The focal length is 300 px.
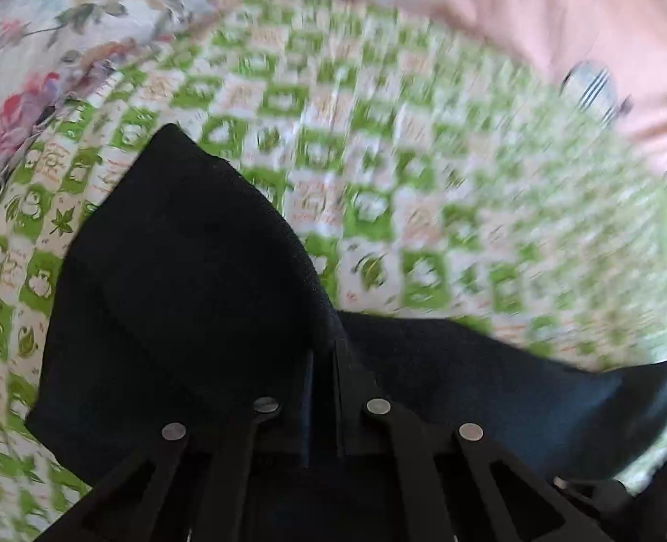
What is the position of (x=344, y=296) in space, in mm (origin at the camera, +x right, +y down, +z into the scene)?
(7, 16, 192)

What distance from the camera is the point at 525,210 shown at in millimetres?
262

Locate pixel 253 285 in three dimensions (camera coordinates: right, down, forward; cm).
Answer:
(-3.9, 0.7, 14.2)

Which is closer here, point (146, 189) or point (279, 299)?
point (279, 299)

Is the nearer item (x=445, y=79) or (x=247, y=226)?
(x=247, y=226)

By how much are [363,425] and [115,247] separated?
172 millimetres

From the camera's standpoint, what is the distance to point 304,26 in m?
0.25

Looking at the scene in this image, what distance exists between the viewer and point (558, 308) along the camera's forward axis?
226mm

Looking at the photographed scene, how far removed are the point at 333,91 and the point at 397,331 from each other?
214 millimetres

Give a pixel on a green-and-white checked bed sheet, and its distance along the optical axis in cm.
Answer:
(377, 148), 23.4 cm

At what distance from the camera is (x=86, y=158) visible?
172 mm

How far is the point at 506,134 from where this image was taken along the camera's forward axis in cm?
28.2

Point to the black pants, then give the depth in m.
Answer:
(172, 284), 0.145 m

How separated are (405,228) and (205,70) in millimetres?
234

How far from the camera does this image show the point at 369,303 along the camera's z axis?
0.636 ft

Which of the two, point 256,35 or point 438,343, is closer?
point 438,343

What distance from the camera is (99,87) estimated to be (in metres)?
0.18

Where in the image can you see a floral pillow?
(12, 56)

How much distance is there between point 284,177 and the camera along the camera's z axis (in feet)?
0.69

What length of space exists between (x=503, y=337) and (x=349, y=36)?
1.103 feet
